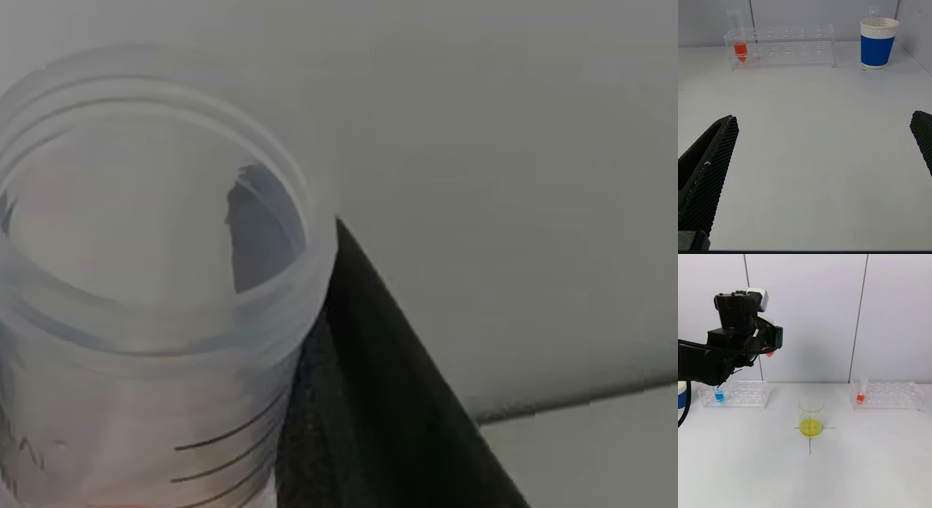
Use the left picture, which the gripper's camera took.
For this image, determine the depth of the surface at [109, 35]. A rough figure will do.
Around 12 in.

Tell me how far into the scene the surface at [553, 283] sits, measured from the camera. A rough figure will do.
Maybe 18 in.

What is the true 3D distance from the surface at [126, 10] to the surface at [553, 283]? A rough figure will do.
9 in

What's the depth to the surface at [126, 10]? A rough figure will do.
Close to 12 in.

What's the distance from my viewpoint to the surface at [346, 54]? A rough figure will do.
About 14 in from the camera.

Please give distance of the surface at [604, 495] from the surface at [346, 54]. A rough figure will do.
Somewhere around 9 in.

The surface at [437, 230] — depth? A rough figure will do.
16 in or so.

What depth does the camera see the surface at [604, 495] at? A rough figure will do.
Somewhere near 19 in.

